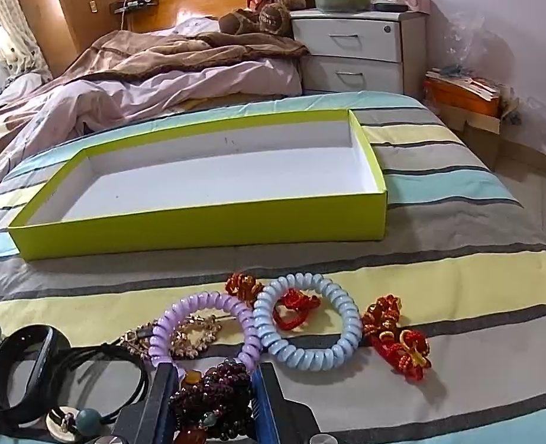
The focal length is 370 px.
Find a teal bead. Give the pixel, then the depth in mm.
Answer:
(87,420), 127 mm

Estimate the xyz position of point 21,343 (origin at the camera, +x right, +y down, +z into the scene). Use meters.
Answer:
(-0.151, 0.069, 0.173)

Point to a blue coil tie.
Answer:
(306, 325)

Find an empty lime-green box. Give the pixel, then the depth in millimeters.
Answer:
(203,230), 223 millimeters

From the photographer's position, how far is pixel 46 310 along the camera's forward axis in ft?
0.659

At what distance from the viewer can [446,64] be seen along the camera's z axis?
50.63 inches

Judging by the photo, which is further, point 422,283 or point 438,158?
point 438,158

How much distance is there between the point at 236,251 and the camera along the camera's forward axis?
226 mm

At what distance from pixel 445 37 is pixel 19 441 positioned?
1647 mm

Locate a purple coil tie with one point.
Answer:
(203, 328)

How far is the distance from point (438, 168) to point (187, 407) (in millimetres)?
275

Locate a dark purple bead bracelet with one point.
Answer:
(215,402)

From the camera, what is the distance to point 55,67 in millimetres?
2213

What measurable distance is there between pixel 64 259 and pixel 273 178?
176mm

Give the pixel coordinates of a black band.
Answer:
(25, 372)

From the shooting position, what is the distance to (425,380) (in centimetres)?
14.2

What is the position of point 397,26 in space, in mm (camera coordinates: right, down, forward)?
(414, -627, 994)

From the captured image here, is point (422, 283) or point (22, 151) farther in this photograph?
point (22, 151)

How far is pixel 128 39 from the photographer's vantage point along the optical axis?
182.2cm

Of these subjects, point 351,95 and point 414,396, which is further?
point 351,95

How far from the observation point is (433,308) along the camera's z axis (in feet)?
0.575

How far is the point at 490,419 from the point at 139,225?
22.3 centimetres

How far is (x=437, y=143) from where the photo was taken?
12.84 inches
